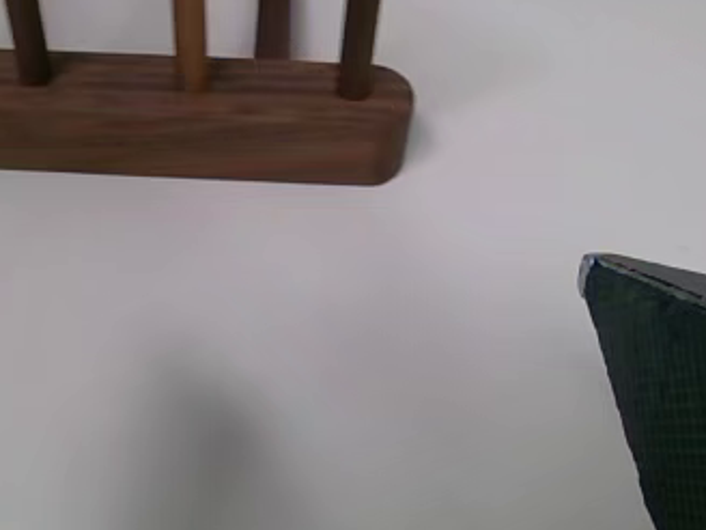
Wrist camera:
the depth at the surface at (x=339, y=67) (m)? Round it.
0.19m.
the depth at the surface at (x=328, y=479) (m)? Round it.
0.15m.
the depth at the surface at (x=231, y=466) (m)? Round it.
0.15m.
the depth at the surface at (x=59, y=141) (m)? Round it.
0.19m.
the depth at the surface at (x=334, y=414) (m)? Round it.
0.16m.
the depth at the surface at (x=679, y=444) (m)? Round it.
0.09m.
Tell me how far into the scene the surface at (x=274, y=9) sits, measured from the camera. (in m) Round it.
0.23m.
